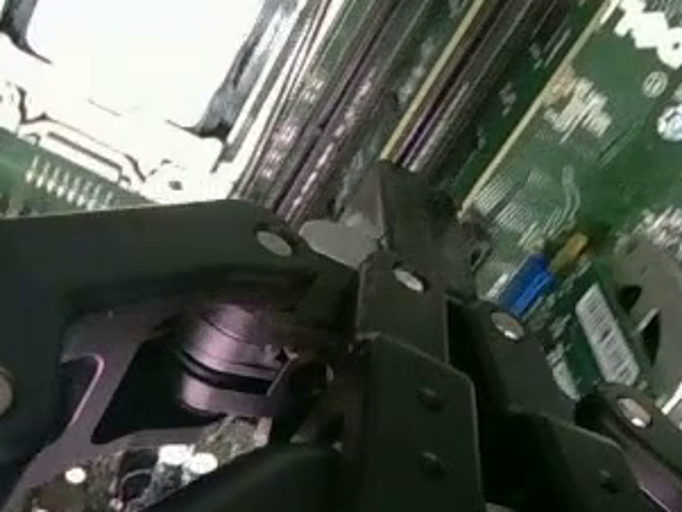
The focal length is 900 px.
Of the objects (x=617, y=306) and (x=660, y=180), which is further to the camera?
(x=660, y=180)

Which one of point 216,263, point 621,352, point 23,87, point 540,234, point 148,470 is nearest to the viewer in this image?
point 216,263

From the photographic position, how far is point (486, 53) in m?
0.204

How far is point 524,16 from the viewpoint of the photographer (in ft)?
0.652

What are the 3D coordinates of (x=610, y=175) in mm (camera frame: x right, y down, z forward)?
(66, -20, 221)

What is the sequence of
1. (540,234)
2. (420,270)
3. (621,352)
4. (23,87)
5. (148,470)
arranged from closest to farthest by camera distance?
(420,270), (621,352), (23,87), (540,234), (148,470)

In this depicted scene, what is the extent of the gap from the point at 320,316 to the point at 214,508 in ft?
0.159

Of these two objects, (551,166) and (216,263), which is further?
(551,166)

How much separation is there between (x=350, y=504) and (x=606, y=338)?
0.411 feet

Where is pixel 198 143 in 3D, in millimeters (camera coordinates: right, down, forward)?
(-34, -27, 213)

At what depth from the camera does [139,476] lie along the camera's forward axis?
26.8 centimetres

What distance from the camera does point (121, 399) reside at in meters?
0.106

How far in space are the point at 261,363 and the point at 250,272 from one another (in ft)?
0.041

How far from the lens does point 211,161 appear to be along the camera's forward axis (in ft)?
0.711

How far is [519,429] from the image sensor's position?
108 mm

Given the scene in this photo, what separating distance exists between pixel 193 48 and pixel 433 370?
121 mm

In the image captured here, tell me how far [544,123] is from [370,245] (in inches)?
3.43

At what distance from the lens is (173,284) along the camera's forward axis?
0.332 feet

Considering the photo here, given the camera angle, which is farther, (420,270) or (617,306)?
(617,306)

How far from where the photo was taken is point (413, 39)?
0.668 ft

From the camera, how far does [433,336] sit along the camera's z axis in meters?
0.123

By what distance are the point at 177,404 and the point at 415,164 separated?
0.398 ft

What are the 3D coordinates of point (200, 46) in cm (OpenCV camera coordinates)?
(-3.1, -4.7, 20.0)
